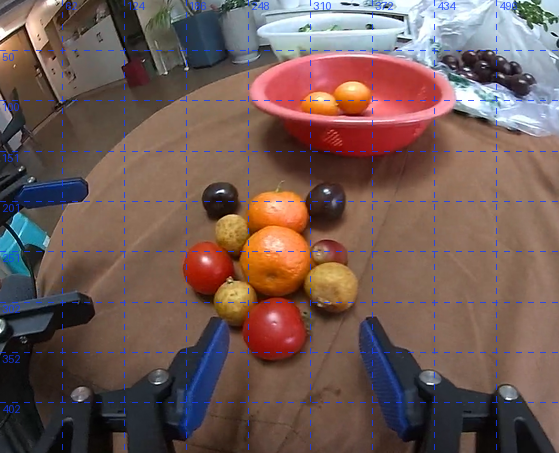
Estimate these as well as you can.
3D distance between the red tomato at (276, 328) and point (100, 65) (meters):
4.229
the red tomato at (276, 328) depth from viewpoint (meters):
0.130
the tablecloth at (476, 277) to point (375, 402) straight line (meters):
0.102
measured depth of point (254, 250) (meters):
0.151
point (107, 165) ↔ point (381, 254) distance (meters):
0.363
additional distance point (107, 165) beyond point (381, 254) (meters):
0.165
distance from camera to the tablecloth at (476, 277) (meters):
0.147
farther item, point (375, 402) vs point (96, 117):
point (96, 117)
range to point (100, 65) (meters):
2.767
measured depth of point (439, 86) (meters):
0.215
